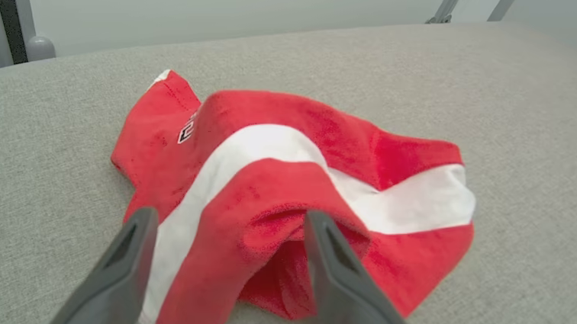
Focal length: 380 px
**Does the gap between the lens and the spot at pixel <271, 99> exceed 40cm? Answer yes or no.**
No.

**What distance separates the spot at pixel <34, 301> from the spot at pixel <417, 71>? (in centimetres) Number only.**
41.8

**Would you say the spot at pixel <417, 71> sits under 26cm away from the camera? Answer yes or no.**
No.

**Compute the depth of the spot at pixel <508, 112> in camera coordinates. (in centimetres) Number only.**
41.3

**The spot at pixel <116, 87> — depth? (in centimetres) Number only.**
30.1

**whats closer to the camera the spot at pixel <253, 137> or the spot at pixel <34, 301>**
spot at pixel <253, 137>

